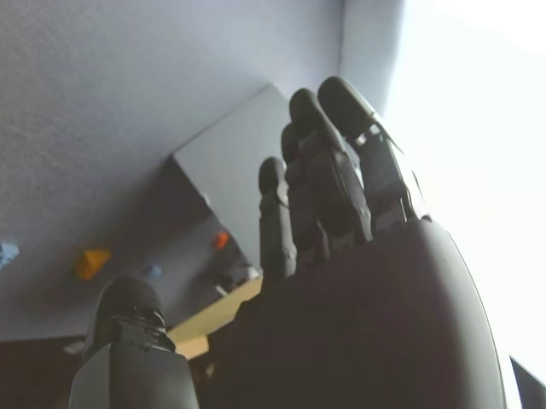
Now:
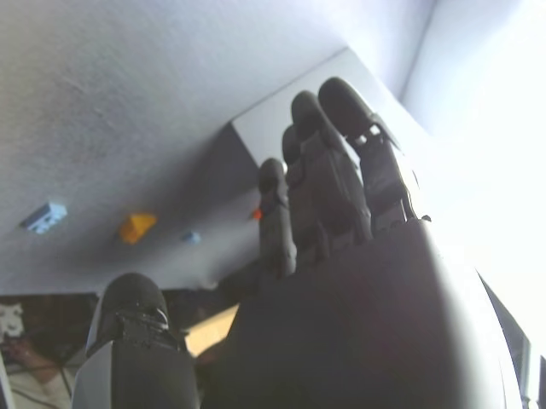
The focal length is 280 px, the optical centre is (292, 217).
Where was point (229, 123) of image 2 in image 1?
[171, 156]
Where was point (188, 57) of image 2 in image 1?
[121, 102]
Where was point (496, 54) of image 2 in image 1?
[394, 80]
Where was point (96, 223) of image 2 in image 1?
[50, 261]
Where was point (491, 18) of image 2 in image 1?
[383, 52]
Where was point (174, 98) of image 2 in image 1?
[113, 137]
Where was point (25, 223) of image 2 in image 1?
out of view
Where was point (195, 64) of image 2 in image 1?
[129, 107]
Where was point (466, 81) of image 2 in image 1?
[378, 104]
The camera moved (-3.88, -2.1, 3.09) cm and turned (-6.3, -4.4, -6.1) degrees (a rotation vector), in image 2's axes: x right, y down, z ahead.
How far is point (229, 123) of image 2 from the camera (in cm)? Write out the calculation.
Same point in image 1: (171, 156)
Lens distortion: small
Without the rotation = (171, 156) rotated by (6.3, 4.4, 6.1) degrees = (201, 114)
Shift in x = 201 - 229 = -28 px
Pixels from centre = 201 - 292 = -91 px
Depth = (focal length * move right - pixels from centre * move ahead) / shift = (280 * (-3.88) - (-91) * 3.09) / (-28) = (-1086.4 - (-281.19)) / (-28) = -805.21 / (-28) = 28.8 cm
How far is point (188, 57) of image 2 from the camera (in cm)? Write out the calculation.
Same point in image 1: (121, 102)
Lens distortion: small
Without the rotation = (121, 102) rotated by (6.3, 4.4, 6.1) degrees = (155, 53)
Shift in x = 155 - 188 = -33 px
Pixels from centre = 155 - 292 = -137 px
Depth = (focal length * move right - pixels from centre * move ahead) / shift = (280 * (-3.88) - (-137) * 3.09) / (-33) = (-1086.4 - (-423.33)) / (-33) = -663.07 / (-33) = 20.1 cm
